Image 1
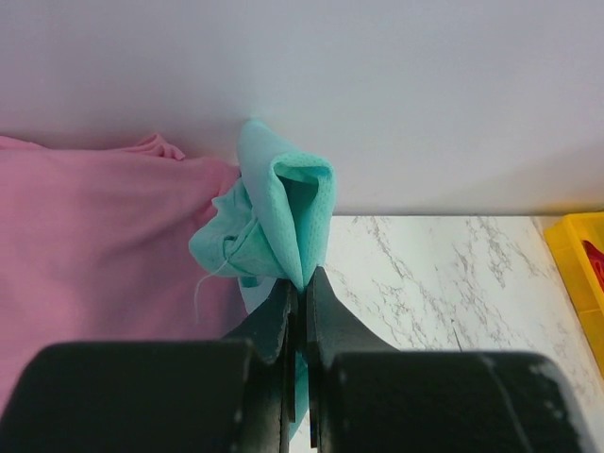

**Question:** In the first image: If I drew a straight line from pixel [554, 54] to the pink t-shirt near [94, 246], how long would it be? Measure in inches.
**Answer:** 14.4 inches

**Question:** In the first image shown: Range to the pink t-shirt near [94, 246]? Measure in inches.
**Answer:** 10.3 inches

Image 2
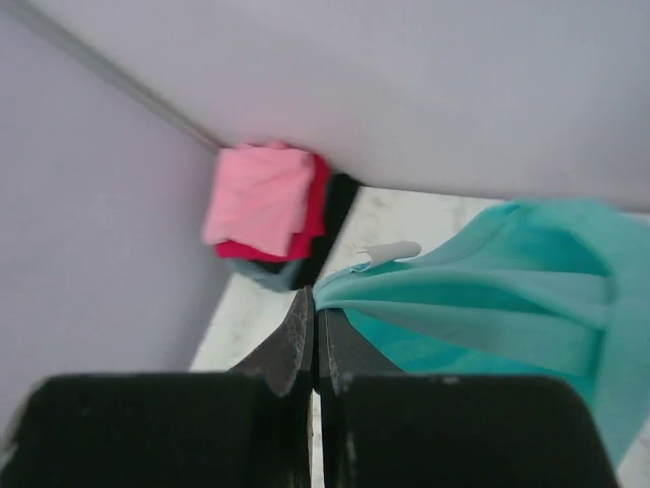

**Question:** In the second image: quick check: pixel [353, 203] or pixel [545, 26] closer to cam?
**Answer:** Pixel [545, 26]

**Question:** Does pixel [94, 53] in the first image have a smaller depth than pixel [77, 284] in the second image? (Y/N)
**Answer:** Y

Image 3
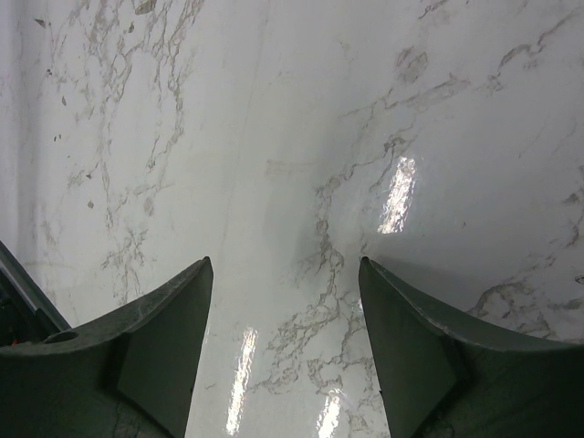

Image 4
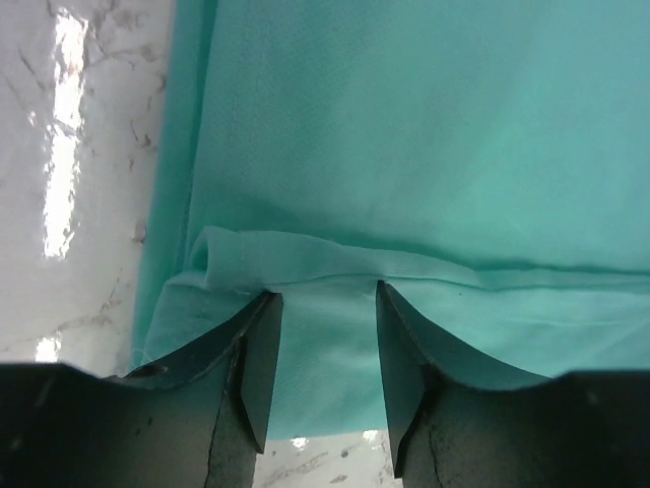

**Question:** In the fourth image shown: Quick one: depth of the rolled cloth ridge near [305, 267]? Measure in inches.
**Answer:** 5.8 inches

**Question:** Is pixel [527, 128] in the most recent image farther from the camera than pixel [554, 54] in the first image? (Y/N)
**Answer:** N

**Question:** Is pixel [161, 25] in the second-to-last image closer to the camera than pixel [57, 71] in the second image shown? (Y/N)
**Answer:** Y

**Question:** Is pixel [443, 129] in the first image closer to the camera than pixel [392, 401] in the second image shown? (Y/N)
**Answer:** N

